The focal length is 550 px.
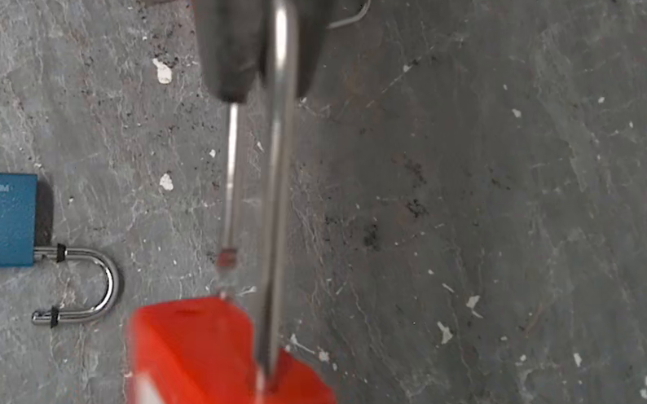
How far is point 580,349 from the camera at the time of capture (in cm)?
35.7

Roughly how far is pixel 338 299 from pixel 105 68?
0.16m

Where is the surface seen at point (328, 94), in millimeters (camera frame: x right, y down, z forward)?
(0, -56, 301)

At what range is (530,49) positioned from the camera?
0.37 metres

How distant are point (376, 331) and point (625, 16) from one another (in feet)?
0.90

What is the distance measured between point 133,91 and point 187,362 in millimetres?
197

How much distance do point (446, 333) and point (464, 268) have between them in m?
0.04

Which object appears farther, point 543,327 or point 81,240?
point 543,327

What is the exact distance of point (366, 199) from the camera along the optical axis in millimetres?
305

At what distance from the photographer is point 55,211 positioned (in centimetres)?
23.3

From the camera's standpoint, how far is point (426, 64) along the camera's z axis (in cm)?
33.2

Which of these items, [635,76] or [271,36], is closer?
[271,36]

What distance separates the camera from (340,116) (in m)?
0.30

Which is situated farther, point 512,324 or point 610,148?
point 610,148

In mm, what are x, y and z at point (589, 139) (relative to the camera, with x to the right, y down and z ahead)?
(163, -39, 380)

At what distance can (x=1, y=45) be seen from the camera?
0.750 feet

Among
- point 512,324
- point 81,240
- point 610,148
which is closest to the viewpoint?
point 81,240

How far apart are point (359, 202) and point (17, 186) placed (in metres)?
0.17

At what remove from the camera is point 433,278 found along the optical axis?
1.044ft

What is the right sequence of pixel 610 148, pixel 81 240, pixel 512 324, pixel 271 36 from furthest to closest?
1. pixel 610 148
2. pixel 512 324
3. pixel 81 240
4. pixel 271 36

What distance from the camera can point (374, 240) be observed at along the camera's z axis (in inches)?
11.98

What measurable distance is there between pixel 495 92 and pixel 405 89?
0.06 m

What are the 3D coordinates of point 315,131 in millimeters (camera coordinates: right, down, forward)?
(-6, -36, 295)
